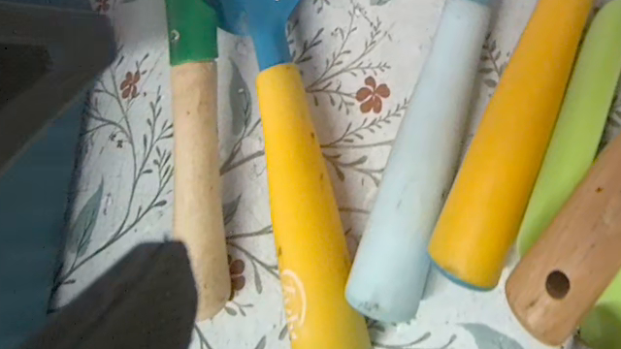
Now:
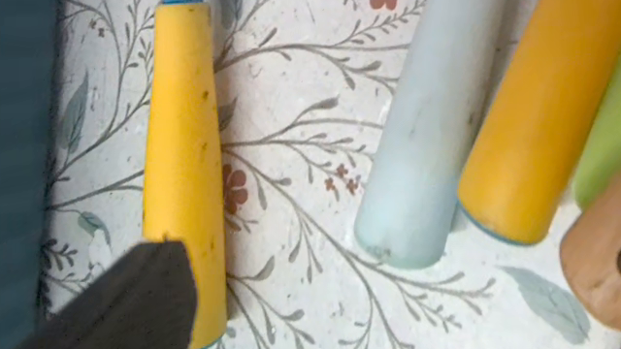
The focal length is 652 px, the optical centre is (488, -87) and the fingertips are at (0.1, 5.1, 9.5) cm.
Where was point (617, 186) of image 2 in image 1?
[547, 232]
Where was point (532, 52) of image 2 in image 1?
[487, 136]
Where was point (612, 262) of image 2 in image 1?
[542, 285]
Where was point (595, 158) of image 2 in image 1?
[532, 217]
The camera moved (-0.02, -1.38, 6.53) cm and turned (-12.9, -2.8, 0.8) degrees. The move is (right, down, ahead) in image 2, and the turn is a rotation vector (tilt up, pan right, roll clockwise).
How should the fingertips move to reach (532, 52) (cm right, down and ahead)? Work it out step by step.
Match in image 1: (487, 136)
Lens distortion: small, but non-square pixels can throw off triangulation
Depth by eye ≈ 16.4 cm
Right of the camera ≈ 1.1 cm
Down from the camera ≈ 3.3 cm
From the fingertips = (right, down, depth) - fingertips = (1.1, 3.3, 16.4) - (0.1, 5.1, 9.5) = (1.0, -1.8, 6.9) cm
Would closing now pinch that exact spot? no
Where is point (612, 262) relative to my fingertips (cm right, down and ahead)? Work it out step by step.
Match in image 1: (542, 285)
Lens distortion: small
Without the rotation = (542, 285) rotated by (12.9, 2.8, -0.8) degrees = (572, 110)
Shift in y = 110 - 262 = -152 px
Pixels from centre = 110 - (-87) = 197 px
Depth = (focal length · move down - pixels from centre · move ahead) / shift = (652 · (-1.38) - 197 · 6.53) / (-152) = (-899.76 - 1286.41) / (-152) = -2186.17 / (-152) = 14.4 cm
Right of the camera ≈ 2.7 cm
Down from the camera ≈ 7.2 cm
From the fingertips = (right, down, depth) - fingertips = (2.7, 7.2, 14.4) - (0.1, 5.1, 9.5) = (2.6, 2.1, 4.9) cm
Would closing now pinch that exact spot? no
